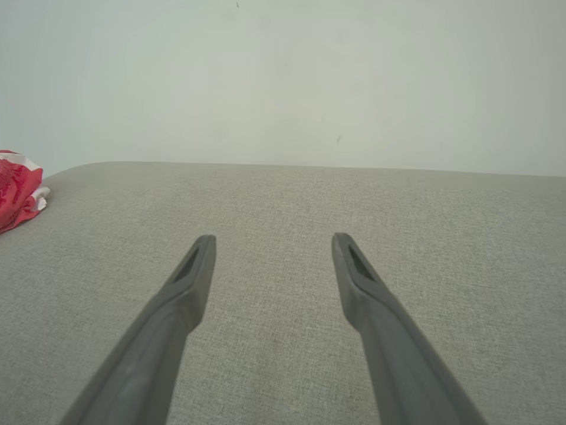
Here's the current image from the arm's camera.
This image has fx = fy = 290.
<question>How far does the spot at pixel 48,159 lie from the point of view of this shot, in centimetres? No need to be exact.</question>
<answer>around 89 cm</answer>
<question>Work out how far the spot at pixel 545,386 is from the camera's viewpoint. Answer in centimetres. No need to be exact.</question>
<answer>around 15 cm</answer>
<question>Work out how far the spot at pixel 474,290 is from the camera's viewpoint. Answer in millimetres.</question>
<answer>around 207 mm</answer>
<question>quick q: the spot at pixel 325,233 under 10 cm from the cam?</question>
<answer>nope</answer>
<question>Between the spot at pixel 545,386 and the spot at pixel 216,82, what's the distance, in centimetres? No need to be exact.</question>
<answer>around 67 cm</answer>
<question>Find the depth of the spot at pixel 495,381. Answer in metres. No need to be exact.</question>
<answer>around 0.16 m</answer>
